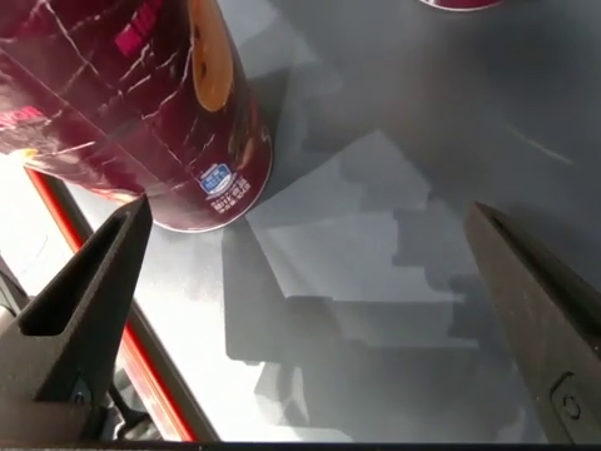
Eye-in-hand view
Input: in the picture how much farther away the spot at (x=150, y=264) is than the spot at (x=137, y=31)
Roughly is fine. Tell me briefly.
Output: Close to 4 in.
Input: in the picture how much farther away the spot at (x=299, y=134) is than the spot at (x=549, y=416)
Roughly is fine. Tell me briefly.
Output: Close to 4 in.
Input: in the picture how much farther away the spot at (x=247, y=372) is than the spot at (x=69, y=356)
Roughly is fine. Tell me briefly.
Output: Close to 4 in.
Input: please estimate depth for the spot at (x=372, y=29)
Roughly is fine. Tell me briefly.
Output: Approximately 8 in.
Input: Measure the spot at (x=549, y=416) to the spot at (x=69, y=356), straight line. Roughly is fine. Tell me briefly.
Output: approx 4 in
